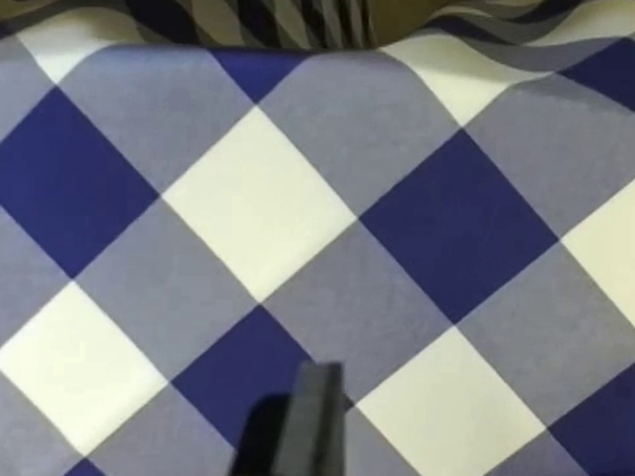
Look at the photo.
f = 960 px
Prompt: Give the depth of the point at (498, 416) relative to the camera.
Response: Around 29.2 cm.

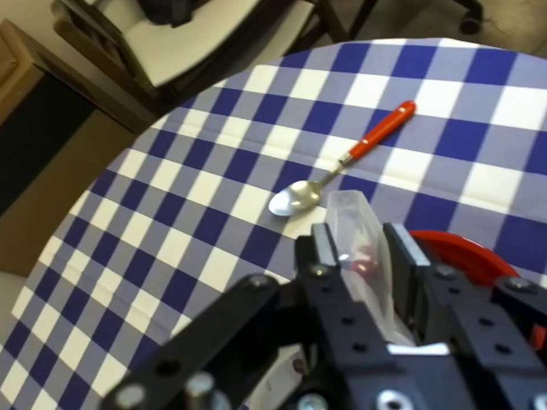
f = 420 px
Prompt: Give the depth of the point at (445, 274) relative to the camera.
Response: Around 12.6 cm.

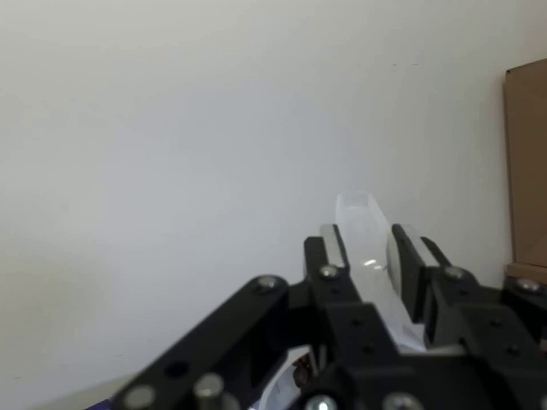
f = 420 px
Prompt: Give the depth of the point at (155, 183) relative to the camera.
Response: Around 74.8 cm.

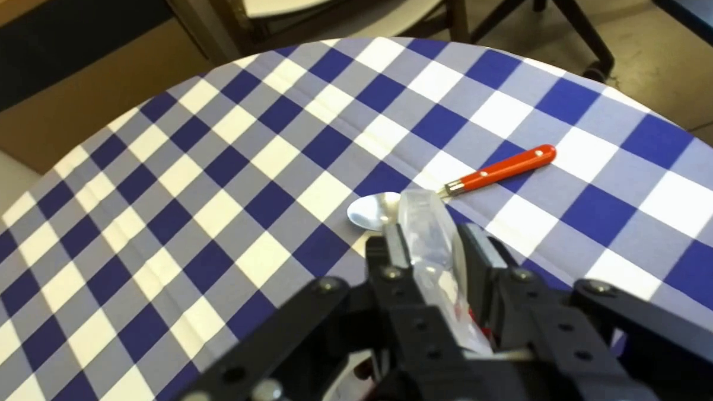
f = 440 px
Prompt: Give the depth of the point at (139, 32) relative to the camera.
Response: Around 102.7 cm.

